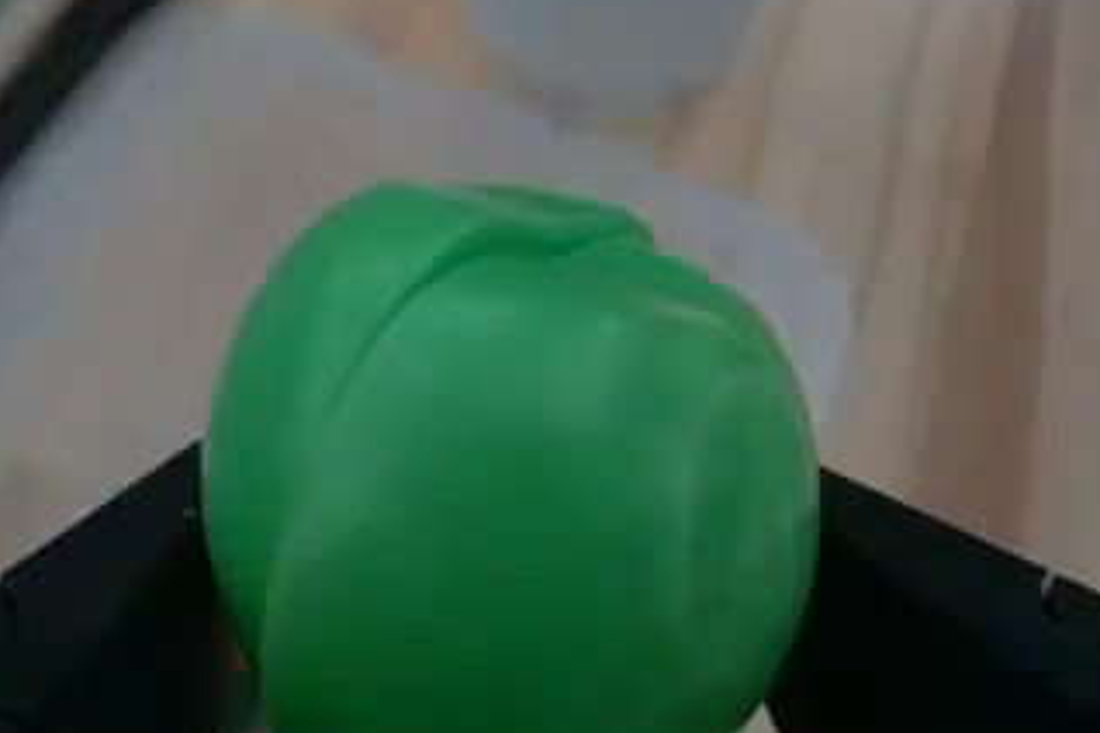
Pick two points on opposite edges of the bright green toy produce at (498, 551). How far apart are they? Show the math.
Real size ≈ 4.3 cm
Edges: (209, 551), (818, 551)
Apparent size = 818 - 209 = 609 px
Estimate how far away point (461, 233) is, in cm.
7.7
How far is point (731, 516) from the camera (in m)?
0.07
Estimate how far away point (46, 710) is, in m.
0.06
